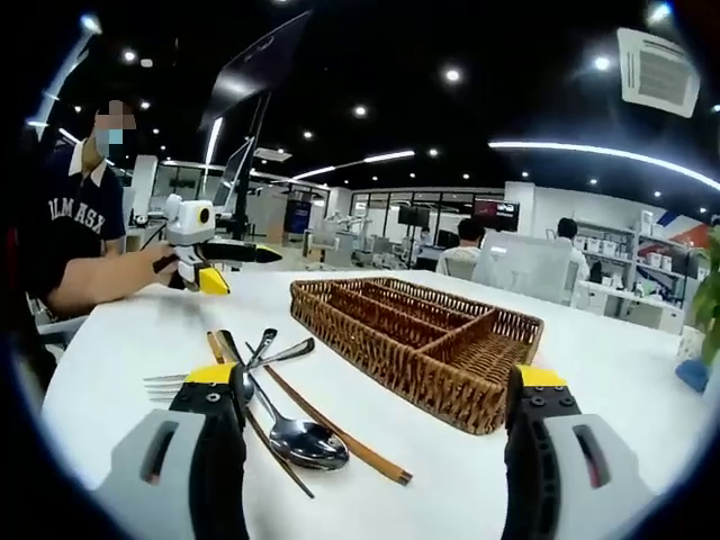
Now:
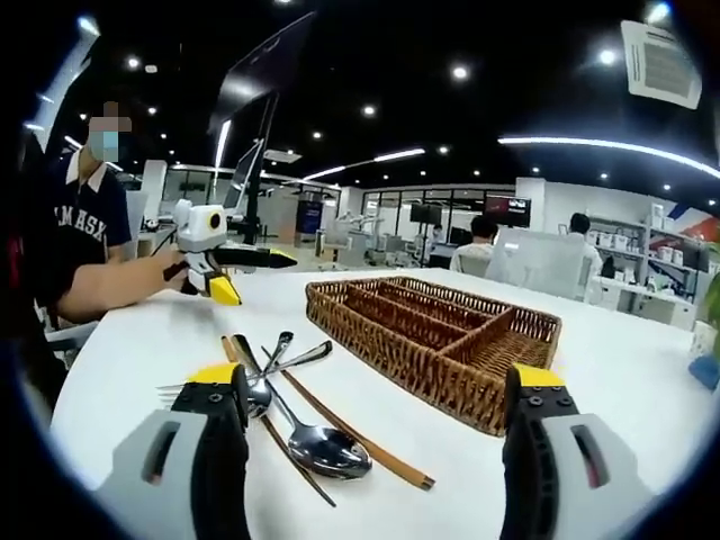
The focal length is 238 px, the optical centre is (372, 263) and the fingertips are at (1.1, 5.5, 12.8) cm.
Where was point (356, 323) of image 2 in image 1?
[338, 321]
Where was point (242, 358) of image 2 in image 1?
[227, 353]
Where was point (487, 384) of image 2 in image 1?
[464, 382]
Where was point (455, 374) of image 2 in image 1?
[432, 371]
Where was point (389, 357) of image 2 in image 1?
[370, 354]
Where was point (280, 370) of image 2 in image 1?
[263, 365]
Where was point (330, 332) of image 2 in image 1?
[313, 330]
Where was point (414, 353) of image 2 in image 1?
[393, 351]
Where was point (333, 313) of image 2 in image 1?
[316, 311]
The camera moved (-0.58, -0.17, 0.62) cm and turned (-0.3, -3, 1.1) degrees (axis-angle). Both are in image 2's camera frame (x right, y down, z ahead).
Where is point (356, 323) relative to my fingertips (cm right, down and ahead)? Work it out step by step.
In image 1: (338, 321)
Lens distortion: small
With the camera's turn undone = (338, 321) rotated by (0.3, 3, -1.1) degrees = (352, 320)
Parallax in x = 352 − 356 = -4 px, too small to triangulate
Depth ≈ 26.8 cm
Right of the camera ≈ -1.9 cm
Down from the camera ≈ 7.0 cm
Offset = (right, down, depth) − fingertips = (-1.9, 7.0, 26.8) − (1.1, 5.5, 12.8) = (-3.0, 1.5, 14.0) cm
Would the fingertips close on that exact spot? no
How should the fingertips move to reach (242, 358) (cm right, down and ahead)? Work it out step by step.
In image 1: (227, 353)
Lens distortion: too large to triangulate
Depth ≈ 20.4 cm
Right of the camera ≈ -13.4 cm
Down from the camera ≈ 9.8 cm
Offset = (right, down, depth) − fingertips = (-13.4, 9.8, 20.4) − (1.1, 5.5, 12.8) = (-14.5, 4.3, 7.6) cm
Would the fingertips close on that exact spot? no
